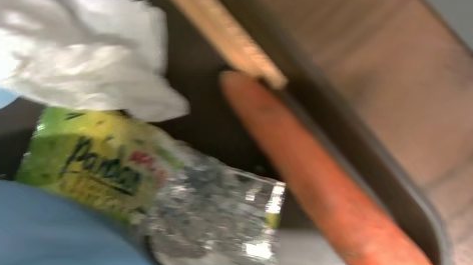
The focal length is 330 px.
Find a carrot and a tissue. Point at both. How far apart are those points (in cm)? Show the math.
Carrot: at (379, 251), depth ≈ 13.2 cm
Tissue: at (69, 50), depth ≈ 13.6 cm
Difference across the image ≈ 15.3 cm
Depth difference = 13.6 - 13.2 = 0.4 cm
Distance = sqrt(difference across the image^2 + depth difference^2) = sqrt(15.3^2 + 0.4^2) = 15.3 cm
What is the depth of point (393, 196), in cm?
15.3
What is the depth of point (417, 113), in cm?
15.8
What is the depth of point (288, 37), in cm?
16.1
